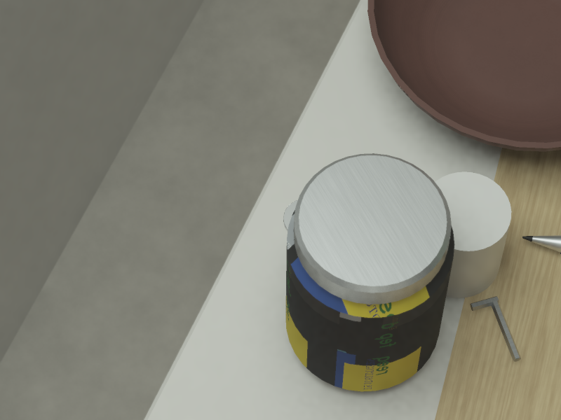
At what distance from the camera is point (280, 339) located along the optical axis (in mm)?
879

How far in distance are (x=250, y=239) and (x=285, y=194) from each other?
0.097 feet

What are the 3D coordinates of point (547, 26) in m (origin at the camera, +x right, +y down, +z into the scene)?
(0.132, -0.091, 0.952)

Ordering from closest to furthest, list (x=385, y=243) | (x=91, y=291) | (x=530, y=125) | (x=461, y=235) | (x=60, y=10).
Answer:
(x=385, y=243) → (x=461, y=235) → (x=530, y=125) → (x=60, y=10) → (x=91, y=291)

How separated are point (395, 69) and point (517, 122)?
6.6cm

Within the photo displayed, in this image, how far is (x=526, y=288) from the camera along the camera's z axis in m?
0.889

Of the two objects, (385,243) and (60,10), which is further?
(60,10)

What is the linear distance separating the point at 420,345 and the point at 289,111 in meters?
1.153

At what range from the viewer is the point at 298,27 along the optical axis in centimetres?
202.7

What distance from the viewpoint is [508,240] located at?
0.901 meters

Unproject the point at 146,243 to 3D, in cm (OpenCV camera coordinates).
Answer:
(-13.3, 3.3, 190.7)

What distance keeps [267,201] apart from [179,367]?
0.309ft

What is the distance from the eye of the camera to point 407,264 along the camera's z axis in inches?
30.69

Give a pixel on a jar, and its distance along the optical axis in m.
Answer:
[367, 271], 0.778 m

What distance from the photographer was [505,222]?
0.851 meters

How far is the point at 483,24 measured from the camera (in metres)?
0.952

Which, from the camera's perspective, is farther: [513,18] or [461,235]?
[513,18]

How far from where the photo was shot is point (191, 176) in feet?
6.372
